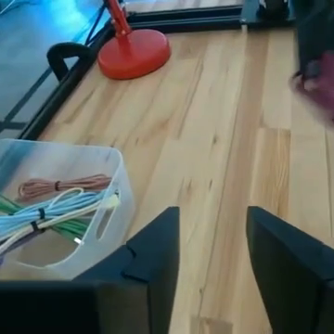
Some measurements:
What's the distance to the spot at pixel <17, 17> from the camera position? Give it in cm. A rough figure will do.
351

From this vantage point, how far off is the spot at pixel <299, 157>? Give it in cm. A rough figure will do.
37

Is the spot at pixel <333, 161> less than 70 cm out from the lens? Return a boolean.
True

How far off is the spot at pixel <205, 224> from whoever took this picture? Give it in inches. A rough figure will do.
14

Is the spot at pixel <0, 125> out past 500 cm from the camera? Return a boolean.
False

